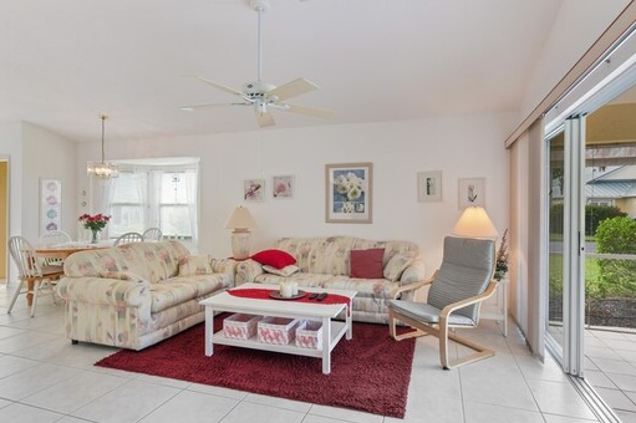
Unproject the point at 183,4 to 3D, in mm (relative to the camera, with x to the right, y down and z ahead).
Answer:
(-1057, -1642, 2669)

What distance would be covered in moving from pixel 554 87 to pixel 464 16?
900mm

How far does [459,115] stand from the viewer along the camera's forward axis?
4.24m

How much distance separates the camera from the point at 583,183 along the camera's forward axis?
7.71 feet

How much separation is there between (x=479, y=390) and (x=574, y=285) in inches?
41.1

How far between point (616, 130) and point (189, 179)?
19.7 feet

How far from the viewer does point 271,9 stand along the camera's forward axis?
2.66m

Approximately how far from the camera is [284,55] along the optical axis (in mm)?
3289

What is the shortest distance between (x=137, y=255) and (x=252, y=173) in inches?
80.3

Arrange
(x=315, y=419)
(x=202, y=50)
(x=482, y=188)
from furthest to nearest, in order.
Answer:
(x=482, y=188)
(x=202, y=50)
(x=315, y=419)

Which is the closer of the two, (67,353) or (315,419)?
(315,419)

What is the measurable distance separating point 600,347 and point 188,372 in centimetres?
347

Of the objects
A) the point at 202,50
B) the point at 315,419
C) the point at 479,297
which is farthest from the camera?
the point at 202,50

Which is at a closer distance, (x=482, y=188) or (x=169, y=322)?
(x=169, y=322)

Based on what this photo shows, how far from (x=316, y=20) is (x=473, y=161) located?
263cm

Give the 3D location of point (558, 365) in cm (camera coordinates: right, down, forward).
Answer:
(195, 124, 266)

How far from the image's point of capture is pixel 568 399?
7.15ft

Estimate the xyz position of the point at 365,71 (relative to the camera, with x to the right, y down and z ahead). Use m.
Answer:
(0.51, -1.49, 3.51)

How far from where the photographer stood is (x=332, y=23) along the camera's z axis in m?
2.80

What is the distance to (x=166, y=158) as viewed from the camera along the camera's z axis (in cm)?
589

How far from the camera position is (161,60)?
3531 millimetres

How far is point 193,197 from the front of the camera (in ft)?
20.5

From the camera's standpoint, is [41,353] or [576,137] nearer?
[576,137]
